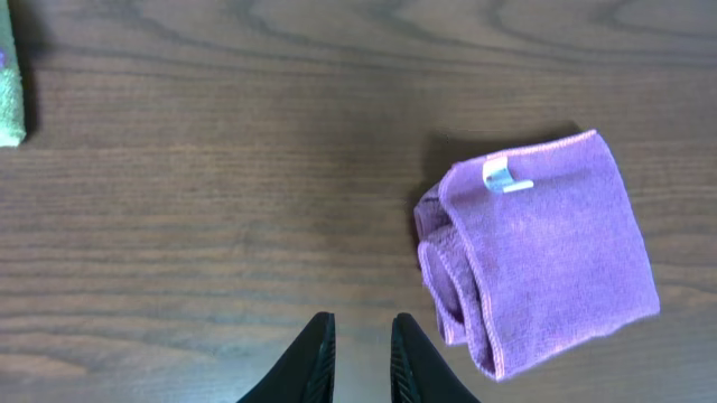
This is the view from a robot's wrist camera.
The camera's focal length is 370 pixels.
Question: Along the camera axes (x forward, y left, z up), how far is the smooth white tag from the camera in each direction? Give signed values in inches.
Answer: (9.1, -3.4, 0.5)

